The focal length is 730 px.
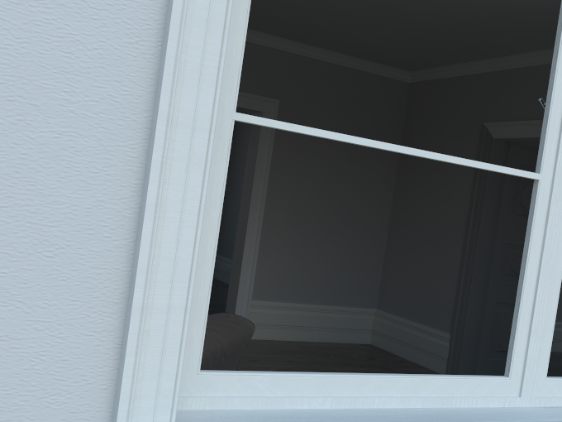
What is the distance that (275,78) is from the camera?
22.0 ft

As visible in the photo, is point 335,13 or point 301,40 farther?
point 301,40

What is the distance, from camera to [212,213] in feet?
5.51

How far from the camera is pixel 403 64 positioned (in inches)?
274

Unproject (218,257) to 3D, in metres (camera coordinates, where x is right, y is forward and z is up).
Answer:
(-0.95, 11.21, -0.71)

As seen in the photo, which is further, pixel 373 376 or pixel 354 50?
pixel 354 50

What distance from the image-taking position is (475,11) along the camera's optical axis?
4932 millimetres

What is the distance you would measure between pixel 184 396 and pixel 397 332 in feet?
18.0

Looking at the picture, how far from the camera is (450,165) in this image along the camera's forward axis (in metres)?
6.62

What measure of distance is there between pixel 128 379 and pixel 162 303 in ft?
0.53

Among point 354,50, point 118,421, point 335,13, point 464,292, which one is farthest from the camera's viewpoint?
point 354,50

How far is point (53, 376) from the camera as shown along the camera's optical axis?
1.41m

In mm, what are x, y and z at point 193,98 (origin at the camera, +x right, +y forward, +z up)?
(-174, 1482, 224)

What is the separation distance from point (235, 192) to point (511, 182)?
547cm

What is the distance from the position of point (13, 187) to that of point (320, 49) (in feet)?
18.6

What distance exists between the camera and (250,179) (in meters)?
6.71

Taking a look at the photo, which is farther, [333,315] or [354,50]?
[333,315]

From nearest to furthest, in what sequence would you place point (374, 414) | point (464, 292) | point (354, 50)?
point (374, 414), point (464, 292), point (354, 50)

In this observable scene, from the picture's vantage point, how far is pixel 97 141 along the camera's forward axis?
142 cm

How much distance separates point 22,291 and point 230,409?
59 centimetres

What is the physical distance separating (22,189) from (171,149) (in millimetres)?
288

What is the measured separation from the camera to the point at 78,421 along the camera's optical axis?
4.72ft

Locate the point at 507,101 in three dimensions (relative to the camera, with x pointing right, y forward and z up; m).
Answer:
(1.89, 6.06, 0.91)
